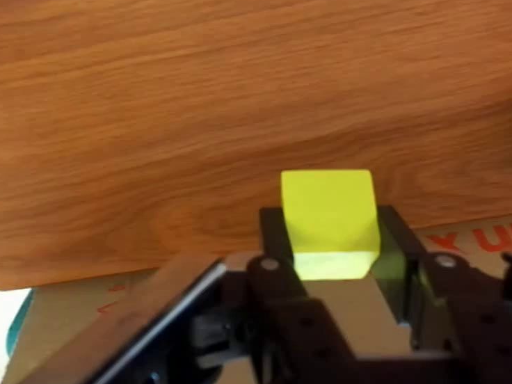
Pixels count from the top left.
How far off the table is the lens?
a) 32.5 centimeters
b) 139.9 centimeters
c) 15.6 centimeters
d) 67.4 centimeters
a) 32.5 centimeters
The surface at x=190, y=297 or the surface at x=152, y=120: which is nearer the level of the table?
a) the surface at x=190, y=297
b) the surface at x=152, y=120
b) the surface at x=152, y=120
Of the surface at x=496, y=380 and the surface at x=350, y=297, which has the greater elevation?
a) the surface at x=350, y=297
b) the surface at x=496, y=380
b) the surface at x=496, y=380
